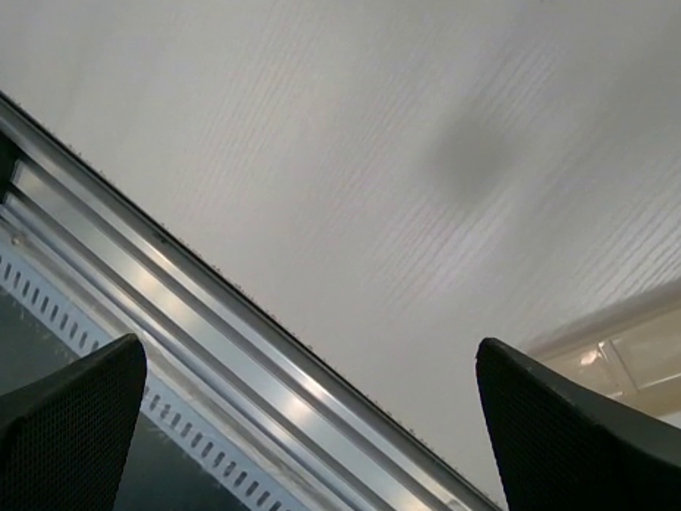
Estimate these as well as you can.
What is the true 3D distance from pixel column 6, row 403 to pixel column 148, row 149?
Options: 18.3 in | 12.4 in | 39.9 in | 27.1 in
Answer:
12.4 in
Work out how far pixel column 602, row 416 is from the camera's viewpoint.
Options: 3.6 in | 2.2 in
Answer:
3.6 in
How much deeper does pixel column 148, row 149 sit in the image than pixel column 6, row 403?
Options: 36.4 in | 64.8 in | 11.5 in | 20.4 in
Answer:
11.5 in
What is the Euclidean distance between pixel column 373, row 344 and pixel column 625, row 38?
Options: 12.8 in | 8.3 in
Answer:
8.3 in
camera to pixel column 148, row 165 distance pls
Options: 55.1 in | 28.9 in | 15.2 in | 8.0 in
Answer:
15.2 in
Which is farther from the spot the photo was taken from, pixel column 625, row 38 or pixel column 332, row 254?
Options: pixel column 625, row 38 | pixel column 332, row 254
Answer:
pixel column 332, row 254
Find the depth of pixel column 373, row 344.
Options: 14.1 in | 6.8 in
Answer:
14.1 in
